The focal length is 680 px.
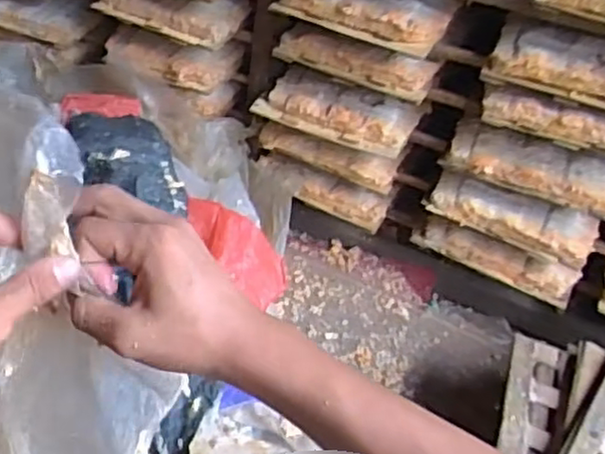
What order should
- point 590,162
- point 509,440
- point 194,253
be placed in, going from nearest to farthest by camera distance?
1. point 194,253
2. point 509,440
3. point 590,162

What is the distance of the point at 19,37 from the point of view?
1.136 meters

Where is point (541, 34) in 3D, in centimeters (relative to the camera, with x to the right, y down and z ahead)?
(29.6, -25.2, 96.7)

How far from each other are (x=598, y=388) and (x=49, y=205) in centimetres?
80.6

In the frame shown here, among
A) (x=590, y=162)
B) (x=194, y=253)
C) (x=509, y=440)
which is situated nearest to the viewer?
(x=194, y=253)

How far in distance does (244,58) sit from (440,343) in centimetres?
54.4

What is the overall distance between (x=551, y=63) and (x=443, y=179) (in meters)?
0.229

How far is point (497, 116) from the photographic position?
3.123 feet

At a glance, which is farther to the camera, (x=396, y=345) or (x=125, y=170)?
(x=396, y=345)

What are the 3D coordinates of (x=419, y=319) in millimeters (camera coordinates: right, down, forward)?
(171, 145, 1142)

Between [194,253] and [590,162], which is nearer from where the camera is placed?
[194,253]

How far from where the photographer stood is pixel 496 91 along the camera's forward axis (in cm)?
95.7

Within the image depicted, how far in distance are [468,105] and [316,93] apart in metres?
0.214

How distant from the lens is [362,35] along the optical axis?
0.953 metres

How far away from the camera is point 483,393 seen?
107.8 cm

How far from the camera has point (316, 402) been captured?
1.151 feet

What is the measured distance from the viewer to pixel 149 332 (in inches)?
13.72

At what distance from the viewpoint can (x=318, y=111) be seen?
40.46 inches

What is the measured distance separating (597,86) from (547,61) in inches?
2.44

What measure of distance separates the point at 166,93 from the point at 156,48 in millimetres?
82

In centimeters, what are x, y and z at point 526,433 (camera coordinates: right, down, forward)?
(24.9, 24.1, 87.9)

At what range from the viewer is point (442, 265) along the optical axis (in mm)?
1193
